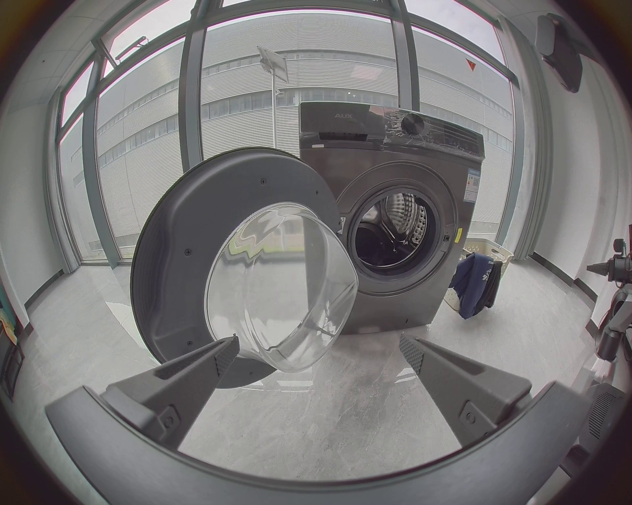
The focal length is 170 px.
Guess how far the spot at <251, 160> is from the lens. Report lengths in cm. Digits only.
19.3
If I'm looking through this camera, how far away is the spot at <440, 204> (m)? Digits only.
0.457
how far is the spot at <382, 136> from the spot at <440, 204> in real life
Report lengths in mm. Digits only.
283
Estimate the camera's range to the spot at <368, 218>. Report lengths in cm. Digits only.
74.4
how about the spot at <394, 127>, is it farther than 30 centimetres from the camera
Yes.
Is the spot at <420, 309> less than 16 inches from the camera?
No.
